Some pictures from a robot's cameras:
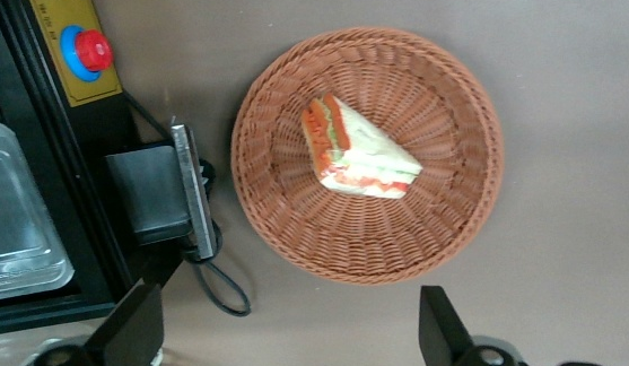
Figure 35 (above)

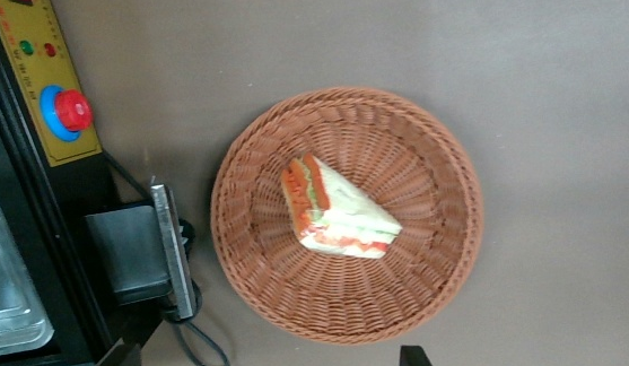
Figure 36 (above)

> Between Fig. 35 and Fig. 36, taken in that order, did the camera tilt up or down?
up
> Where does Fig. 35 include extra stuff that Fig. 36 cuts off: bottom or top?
bottom
